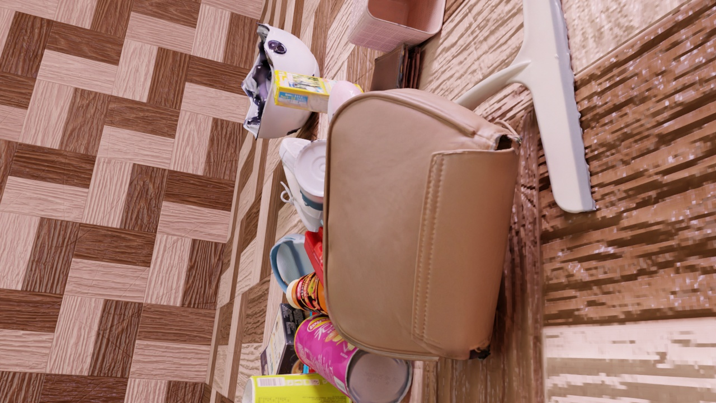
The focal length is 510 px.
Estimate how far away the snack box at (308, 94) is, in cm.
78.0
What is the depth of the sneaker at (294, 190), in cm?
88.9
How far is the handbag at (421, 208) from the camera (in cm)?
39.5
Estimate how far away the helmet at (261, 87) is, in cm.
111.7
